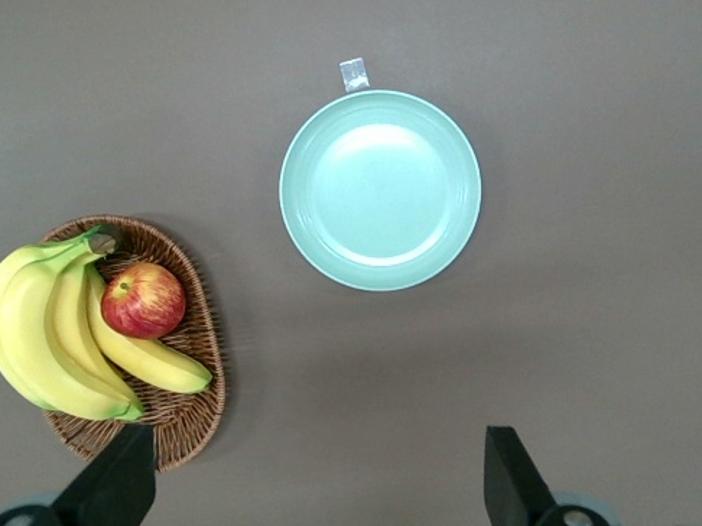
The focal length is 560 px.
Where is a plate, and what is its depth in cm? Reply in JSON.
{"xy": [380, 192], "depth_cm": 56.9}
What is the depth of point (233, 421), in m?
0.61
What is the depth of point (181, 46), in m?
0.57
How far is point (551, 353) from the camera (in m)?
0.58
